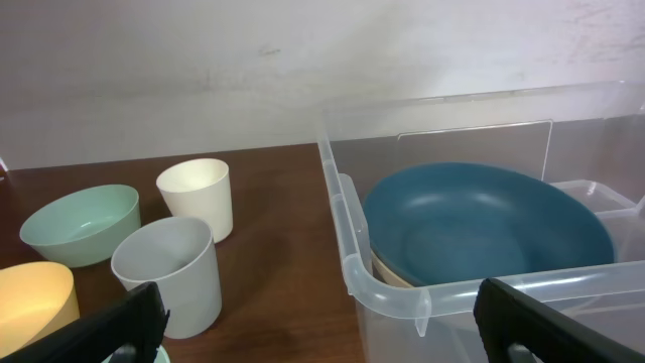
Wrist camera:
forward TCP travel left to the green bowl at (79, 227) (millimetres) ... 275
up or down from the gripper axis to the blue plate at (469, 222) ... down
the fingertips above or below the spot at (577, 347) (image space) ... above
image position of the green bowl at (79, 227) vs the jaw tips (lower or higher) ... higher
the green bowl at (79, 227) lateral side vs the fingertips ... left
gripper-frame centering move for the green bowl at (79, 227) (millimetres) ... left 314, then down 162
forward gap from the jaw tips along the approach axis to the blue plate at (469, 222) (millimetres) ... 226
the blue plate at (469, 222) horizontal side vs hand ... right
